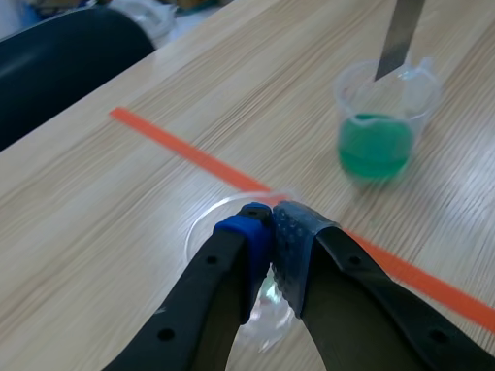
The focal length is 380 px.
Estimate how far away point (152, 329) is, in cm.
5.9
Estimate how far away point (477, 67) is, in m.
0.486
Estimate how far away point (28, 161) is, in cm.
46.7
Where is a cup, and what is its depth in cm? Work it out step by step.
Position in the image: (379, 121)
Opposite edges: (341, 121), (428, 118)
Size in the image = √((428 - 341)² + (121 - 118)²) = 87 px
Physical size ≈ 7.7 cm
Distance = focal length · physical size / size in the image = 380 · 7.7 / 87 = 33.6 cm
